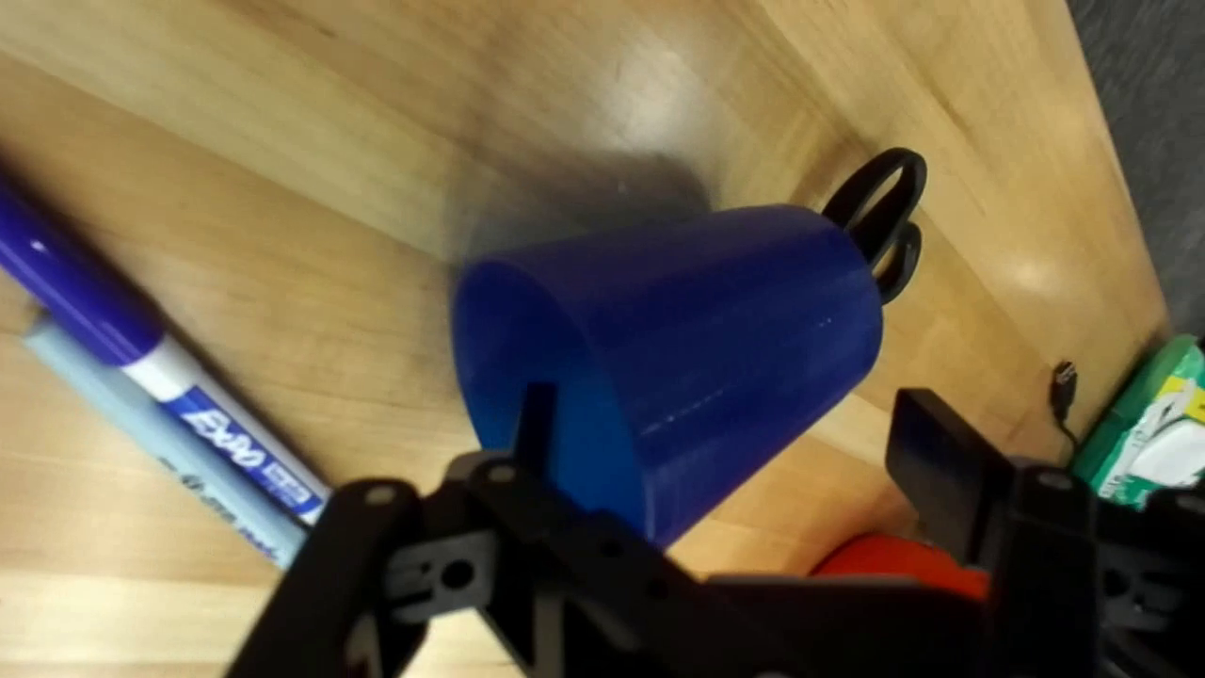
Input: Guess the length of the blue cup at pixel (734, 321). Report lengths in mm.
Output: 114 mm
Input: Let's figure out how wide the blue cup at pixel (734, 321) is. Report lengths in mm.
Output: 70 mm
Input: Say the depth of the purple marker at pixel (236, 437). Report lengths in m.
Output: 0.158 m
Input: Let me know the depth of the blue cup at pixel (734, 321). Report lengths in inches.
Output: 6.0 in
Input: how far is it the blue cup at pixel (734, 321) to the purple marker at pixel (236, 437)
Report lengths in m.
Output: 0.116 m
